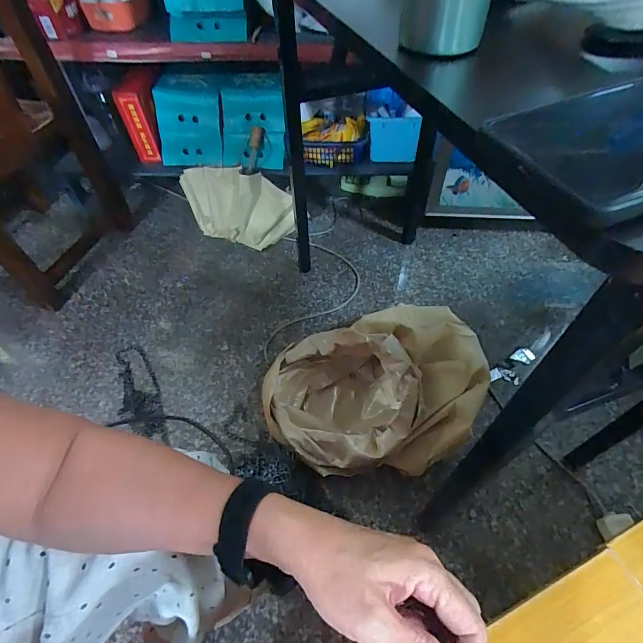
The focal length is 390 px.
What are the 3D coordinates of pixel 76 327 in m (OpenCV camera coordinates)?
(-0.695, 0.016, 1.096)

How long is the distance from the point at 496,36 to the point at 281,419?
71.5cm

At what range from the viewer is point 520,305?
1.10m

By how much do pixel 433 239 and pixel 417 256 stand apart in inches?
3.59

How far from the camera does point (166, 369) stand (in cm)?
99.1

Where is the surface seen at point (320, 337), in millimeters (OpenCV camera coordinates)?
(-3, 39, 936)

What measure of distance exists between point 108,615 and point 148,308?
888 millimetres

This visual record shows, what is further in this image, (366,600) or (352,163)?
(352,163)

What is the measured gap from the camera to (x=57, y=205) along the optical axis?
1408mm

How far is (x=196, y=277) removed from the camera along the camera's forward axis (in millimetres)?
1187

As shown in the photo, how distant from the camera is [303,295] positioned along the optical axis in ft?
3.69

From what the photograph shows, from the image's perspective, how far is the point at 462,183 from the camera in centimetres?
110.4

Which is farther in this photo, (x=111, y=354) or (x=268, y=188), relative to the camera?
(x=268, y=188)

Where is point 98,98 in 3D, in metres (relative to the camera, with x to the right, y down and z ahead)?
(-0.779, -0.781, 1.349)

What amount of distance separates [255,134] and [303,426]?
942mm

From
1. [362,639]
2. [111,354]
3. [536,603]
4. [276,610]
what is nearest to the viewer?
[362,639]

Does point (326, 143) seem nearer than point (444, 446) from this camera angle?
No

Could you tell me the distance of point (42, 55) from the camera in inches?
42.21

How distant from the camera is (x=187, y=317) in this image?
1.09m

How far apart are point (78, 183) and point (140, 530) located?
1470 millimetres

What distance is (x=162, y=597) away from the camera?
0.40 metres

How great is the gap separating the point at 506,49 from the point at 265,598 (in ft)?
2.80

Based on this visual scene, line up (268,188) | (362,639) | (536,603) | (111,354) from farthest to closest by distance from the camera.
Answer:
(268,188)
(111,354)
(536,603)
(362,639)
